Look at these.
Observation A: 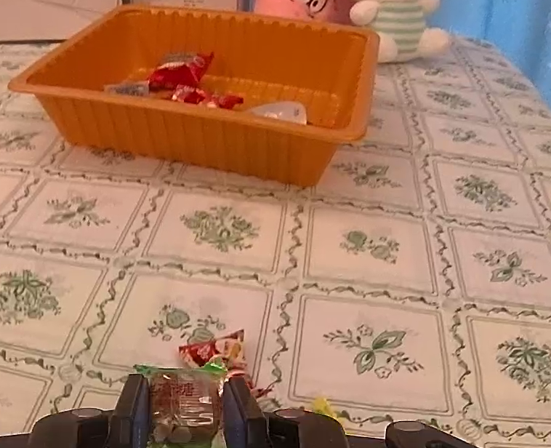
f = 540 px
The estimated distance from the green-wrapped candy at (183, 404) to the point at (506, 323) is 0.247 m.
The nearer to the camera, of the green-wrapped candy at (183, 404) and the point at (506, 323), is the green-wrapped candy at (183, 404).
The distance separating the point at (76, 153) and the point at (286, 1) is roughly 0.327 m.
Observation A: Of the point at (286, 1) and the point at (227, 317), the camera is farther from the point at (286, 1).
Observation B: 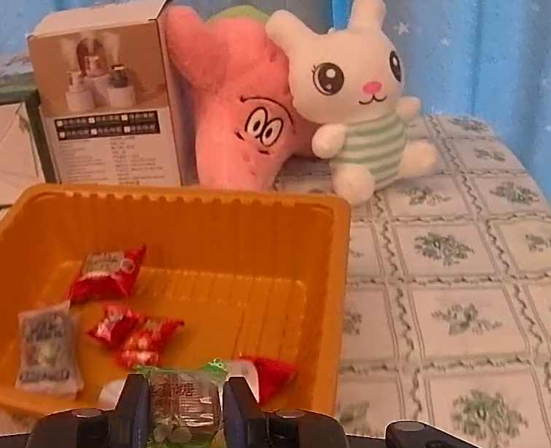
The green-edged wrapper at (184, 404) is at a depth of 0.124 m.
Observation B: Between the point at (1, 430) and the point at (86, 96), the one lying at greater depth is the point at (86, 96).
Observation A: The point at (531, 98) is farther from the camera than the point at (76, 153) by 0.161 m.
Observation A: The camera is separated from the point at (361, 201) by 0.396 m.
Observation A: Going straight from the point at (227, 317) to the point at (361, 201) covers 0.151 m.
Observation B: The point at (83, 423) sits 0.088 m from the camera.
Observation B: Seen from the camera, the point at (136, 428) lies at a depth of 0.094 m.
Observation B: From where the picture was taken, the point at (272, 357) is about 0.367 m away.
